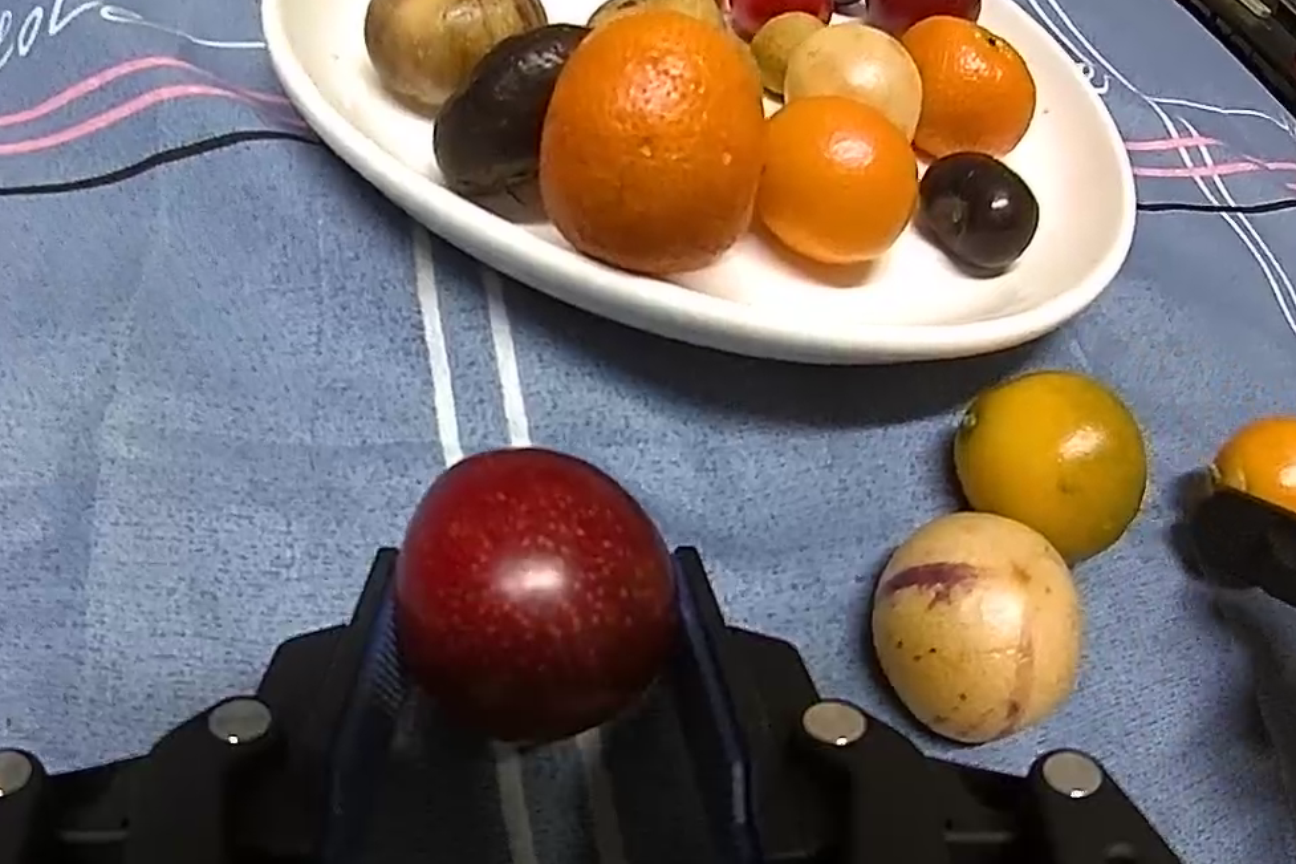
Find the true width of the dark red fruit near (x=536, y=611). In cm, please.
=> That'd be about 3.6 centimetres.
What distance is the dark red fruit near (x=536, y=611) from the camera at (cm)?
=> 9.3 centimetres, roughly.
